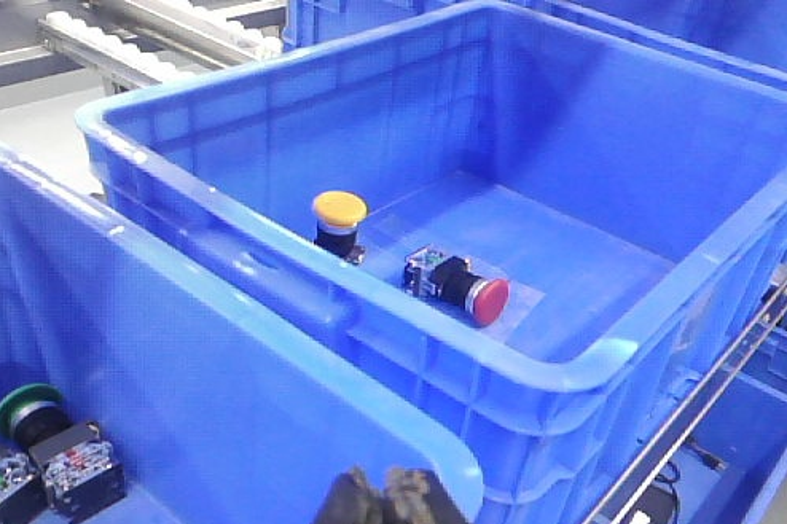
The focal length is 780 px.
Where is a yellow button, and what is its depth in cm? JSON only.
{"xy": [338, 207], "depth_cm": 55.1}
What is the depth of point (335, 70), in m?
0.564
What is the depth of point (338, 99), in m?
0.581
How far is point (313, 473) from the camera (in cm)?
31.4
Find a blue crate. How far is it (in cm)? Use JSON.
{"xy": [8, 282], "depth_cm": 43.0}
